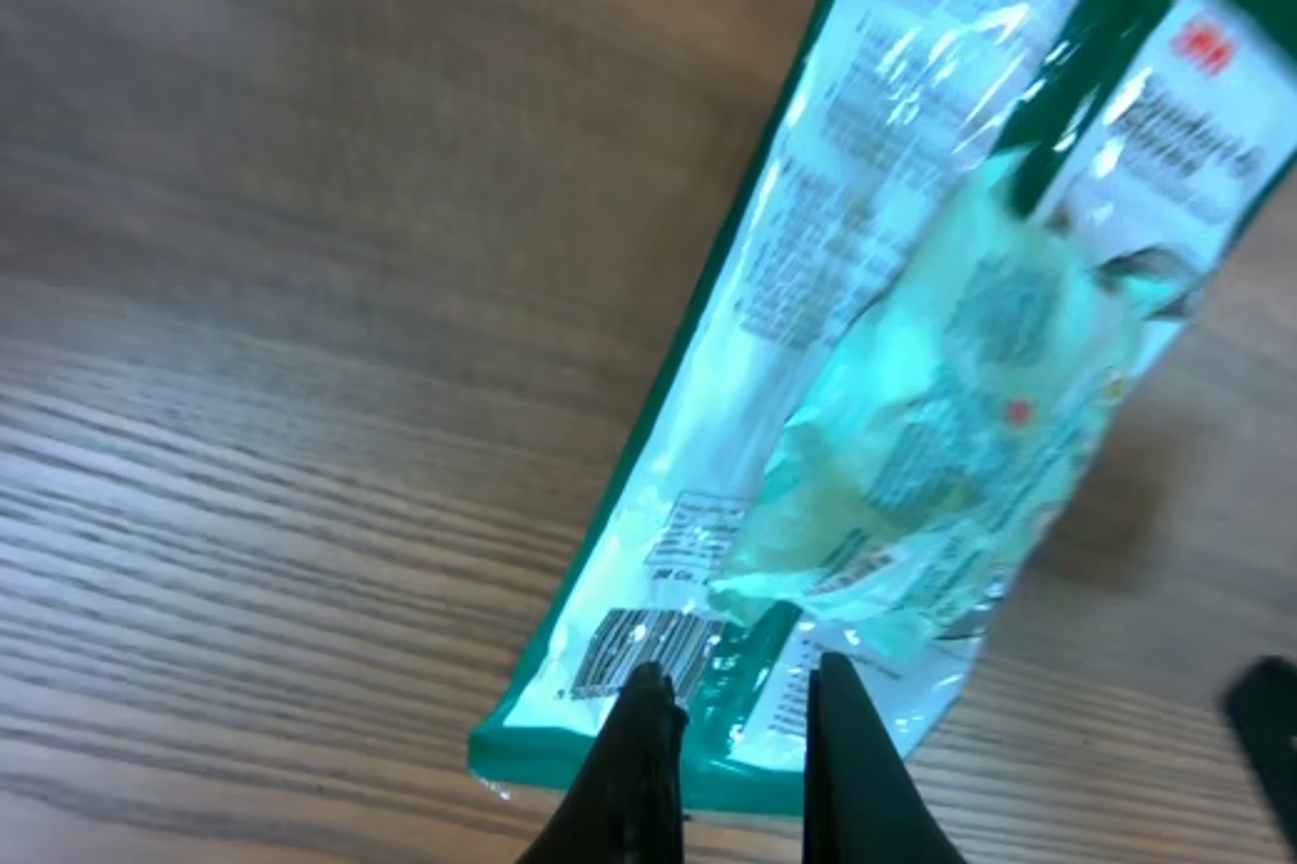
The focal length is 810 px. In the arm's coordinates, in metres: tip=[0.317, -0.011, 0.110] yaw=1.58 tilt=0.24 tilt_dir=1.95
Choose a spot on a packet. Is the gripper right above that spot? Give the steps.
Packet: at (959, 65)
Spot straight below the gripper: (663, 403)
Offset right in the picture ≈ 0.070 m
Offset up in the picture ≈ 0.074 m
Picture right, in the arm's axes = (cos(yaw), sin(yaw)) = (cos(1.58), sin(1.58)) = (-0.009, 1.000)
Picture up, in the arm's axes = (-sin(yaw), cos(yaw)) = (-1.000, -0.009)
Move = offset right × picture right + offset up × picture up = 0.070 × (-0.009, 1.000) + 0.074 × (-1.000, -0.009) = (-0.075, 0.069) m
Goal = tip + move = (0.317, -0.011) + (-0.075, 0.069) = (0.242, 0.058) m
Distance to move = √((-0.075)² + 0.069²) = 0.102 m
Lined up (within 0.02 m)? 0.102 ≥ 0.02, so no
